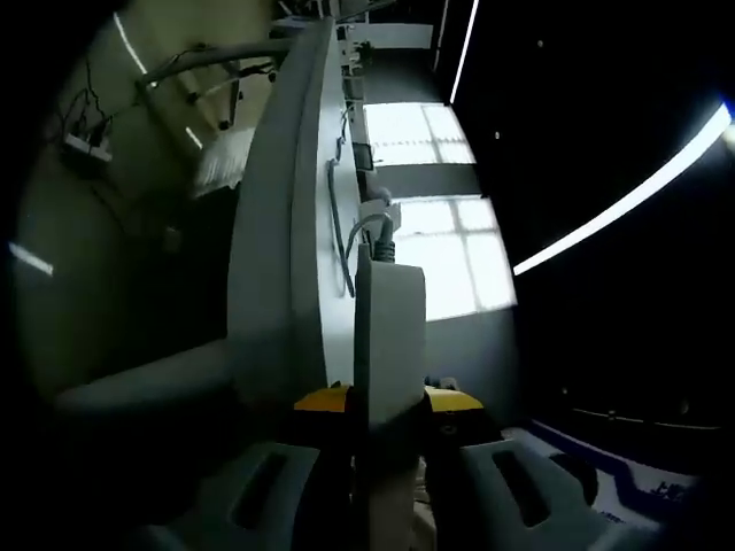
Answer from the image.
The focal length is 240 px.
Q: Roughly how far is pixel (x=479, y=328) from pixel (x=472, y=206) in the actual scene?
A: ~1.81 metres
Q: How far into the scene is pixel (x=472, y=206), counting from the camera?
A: ~3.39 metres
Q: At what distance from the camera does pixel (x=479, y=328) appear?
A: ~3.06 metres
